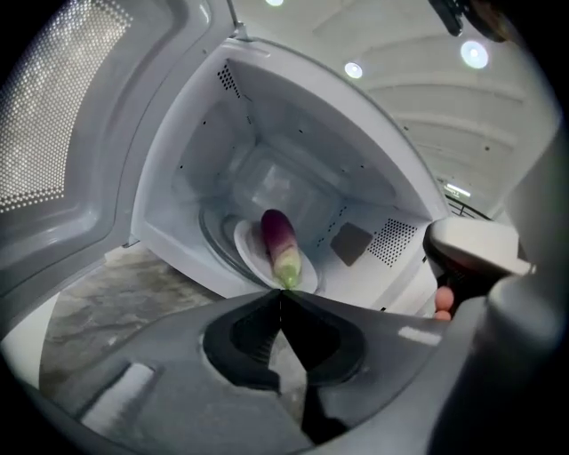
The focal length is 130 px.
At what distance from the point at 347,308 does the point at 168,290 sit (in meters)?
0.160

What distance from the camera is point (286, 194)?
36.1cm

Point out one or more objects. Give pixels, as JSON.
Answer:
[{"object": "white plate", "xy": [249, 254]}, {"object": "eggplant", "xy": [279, 243]}]

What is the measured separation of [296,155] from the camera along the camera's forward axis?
0.290 m

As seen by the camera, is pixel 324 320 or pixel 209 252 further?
pixel 209 252

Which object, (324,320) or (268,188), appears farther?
(268,188)

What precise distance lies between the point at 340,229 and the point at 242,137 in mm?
289

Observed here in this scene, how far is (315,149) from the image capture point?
0.227 metres

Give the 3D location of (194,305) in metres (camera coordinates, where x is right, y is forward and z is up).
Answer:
(-0.092, 0.112, -0.081)

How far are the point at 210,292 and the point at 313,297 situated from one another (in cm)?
11.6

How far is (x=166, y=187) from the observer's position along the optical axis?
0.391 feet

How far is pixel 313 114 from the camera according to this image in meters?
0.105

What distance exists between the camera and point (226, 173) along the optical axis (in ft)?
0.964

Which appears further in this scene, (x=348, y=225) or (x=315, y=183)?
(x=315, y=183)

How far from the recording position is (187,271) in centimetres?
11.3

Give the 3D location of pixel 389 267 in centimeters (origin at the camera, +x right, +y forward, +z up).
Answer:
(13.6, 14.2, -5.1)

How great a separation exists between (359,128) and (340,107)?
2.4 cm

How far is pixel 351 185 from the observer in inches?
10.43
